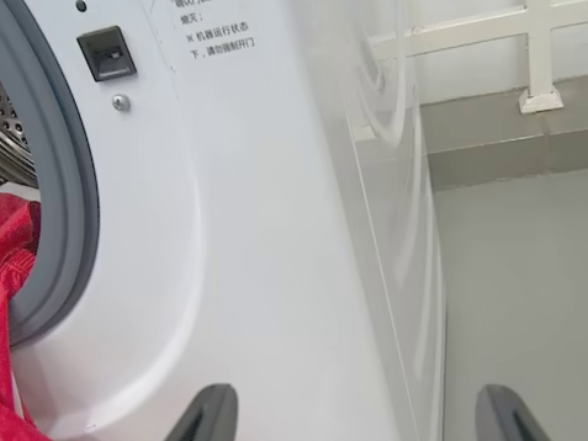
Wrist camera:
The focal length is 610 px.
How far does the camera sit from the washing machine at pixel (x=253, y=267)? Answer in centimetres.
32 cm

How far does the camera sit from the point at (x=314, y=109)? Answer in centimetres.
27 cm

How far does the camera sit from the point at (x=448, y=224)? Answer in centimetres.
94 cm

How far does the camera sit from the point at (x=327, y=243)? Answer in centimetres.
30 cm

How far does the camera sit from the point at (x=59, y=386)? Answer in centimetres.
43 cm

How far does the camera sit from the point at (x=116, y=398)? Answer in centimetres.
41 cm

